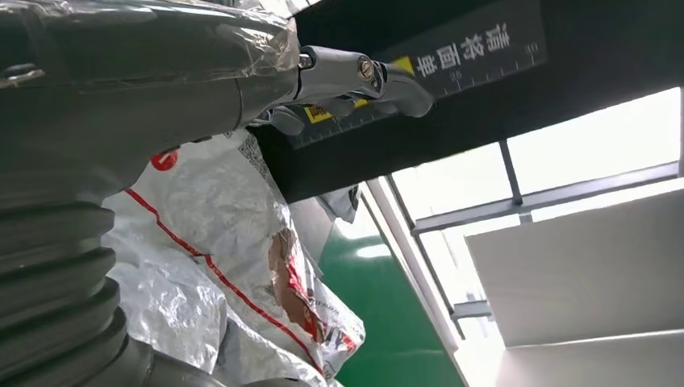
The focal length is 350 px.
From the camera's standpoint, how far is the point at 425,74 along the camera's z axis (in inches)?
9.22

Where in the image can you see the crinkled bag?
(218, 267)
